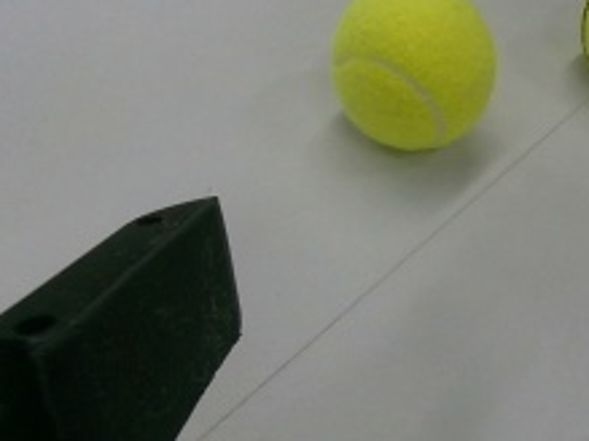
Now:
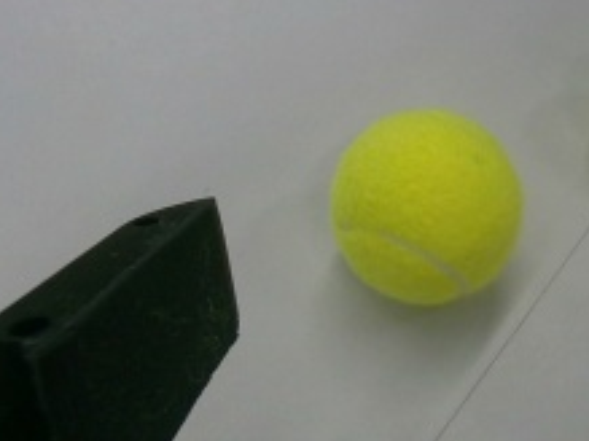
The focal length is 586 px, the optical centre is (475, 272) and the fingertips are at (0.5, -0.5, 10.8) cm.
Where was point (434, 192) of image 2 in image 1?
[419, 23]
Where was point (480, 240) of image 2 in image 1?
[455, 72]
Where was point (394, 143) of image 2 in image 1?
out of view
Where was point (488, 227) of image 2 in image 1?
[462, 62]
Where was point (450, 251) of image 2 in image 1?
[429, 77]
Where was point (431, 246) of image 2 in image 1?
[413, 69]
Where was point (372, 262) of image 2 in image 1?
[362, 88]
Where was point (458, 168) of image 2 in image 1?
[440, 8]
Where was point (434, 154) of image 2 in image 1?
out of view
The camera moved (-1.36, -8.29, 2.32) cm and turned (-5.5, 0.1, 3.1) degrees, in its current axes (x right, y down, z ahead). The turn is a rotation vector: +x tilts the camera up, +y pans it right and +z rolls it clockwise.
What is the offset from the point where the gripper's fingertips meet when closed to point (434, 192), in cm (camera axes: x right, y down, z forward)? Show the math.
Same point in image 1: (419, 23)
Lens distortion: small
Without the rotation = (419, 23) rotated by (5.5, -0.1, -3.1) degrees = (400, -43)
Parallax in y = -43 - 192 = -235 px
Pixels from centre = -43 - 272 = -315 px
Depth = (focal length × move down - pixels from centre × move ahead) / parallax = (586 × (-8.29) - (-315) × 2.32) / (-235) = (-4857.94 - (-730.8)) / (-235) = -4127.14 / (-235) = 17.6 cm
Right of the camera = (x - centre x) × depth / focal length = (434 - 475) × 17.6 / 586 = -1.2 cm
Down from the camera = (y - centre y) × depth / focal length = (192 - 272) × 17.6 / 586 = -2.4 cm
From the fingertips = (right, down, depth) - fingertips = (-1.2, -2.4, 17.6) - (0.5, -0.5, 10.8) = (-1.7, -1.9, 6.8) cm
Would the fingertips close on that exact spot? no
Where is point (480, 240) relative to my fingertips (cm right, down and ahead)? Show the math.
Same point in image 1: (455, 72)
Lens distortion: small
Without the rotation = (455, 72) rotated by (5.5, -0.1, -3.1) degrees = (440, 8)
Parallax in y = 8 - 240 = -232 px
Pixels from centre = 8 - 272 = -264 px
Depth = (focal length × move down - pixels from centre × move ahead) / parallax = (586 × (-8.29) - (-264) × 2.32) / (-232) = (-4857.94 - (-612.48)) / (-232) = -4245.46 / (-232) = 18.3 cm
Right of the camera = (x - centre x) × depth / focal length = (480 - 475) × 18.3 / 586 = 0.2 cm
Down from the camera = (y - centre y) × depth / focal length = (240 - 272) × 18.3 / 586 = -1.0 cm
From the fingertips = (right, down, depth) - fingertips = (0.2, -1.0, 18.3) - (0.5, -0.5, 10.8) = (-0.3, -0.5, 7.5) cm
Would the fingertips close on that exact spot? no
